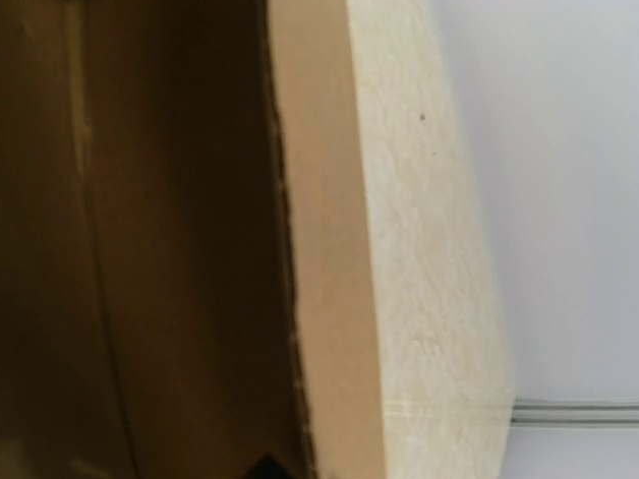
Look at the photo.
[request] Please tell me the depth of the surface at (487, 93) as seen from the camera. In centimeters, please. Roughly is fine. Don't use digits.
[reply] Fifty-seven centimetres
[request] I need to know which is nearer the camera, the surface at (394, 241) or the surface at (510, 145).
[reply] The surface at (394, 241)
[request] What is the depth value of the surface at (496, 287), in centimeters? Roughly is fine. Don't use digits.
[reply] Sixty-five centimetres
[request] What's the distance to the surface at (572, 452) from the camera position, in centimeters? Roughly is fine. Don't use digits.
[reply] Sixty-eight centimetres
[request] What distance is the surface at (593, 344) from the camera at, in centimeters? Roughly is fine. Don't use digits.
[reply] Sixty-six centimetres
